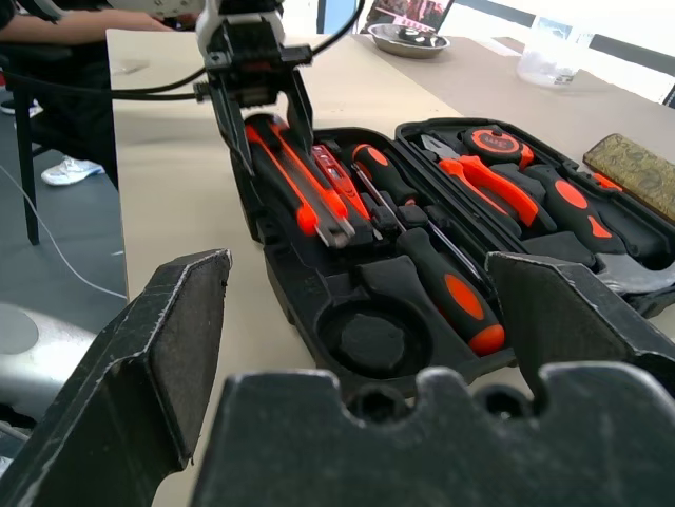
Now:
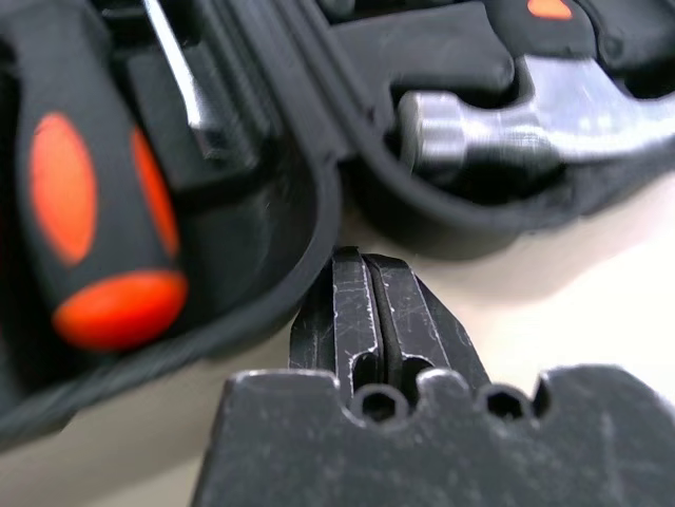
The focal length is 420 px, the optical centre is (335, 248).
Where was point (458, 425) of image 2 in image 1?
on the gripper
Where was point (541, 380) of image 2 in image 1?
on the gripper
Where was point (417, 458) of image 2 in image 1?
on the gripper
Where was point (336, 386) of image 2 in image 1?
on the gripper
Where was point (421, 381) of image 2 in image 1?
on the gripper
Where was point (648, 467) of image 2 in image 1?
on the gripper
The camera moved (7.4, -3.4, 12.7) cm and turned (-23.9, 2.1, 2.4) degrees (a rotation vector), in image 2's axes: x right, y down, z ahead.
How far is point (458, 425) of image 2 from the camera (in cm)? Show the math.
Same point in image 1: it moves with the camera, so can't triangulate
Depth by eye ≈ 4.5 cm
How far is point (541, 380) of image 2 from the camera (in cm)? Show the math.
Same point in image 1: it moves with the camera, so can't triangulate
Depth by eye ≈ 5.2 cm
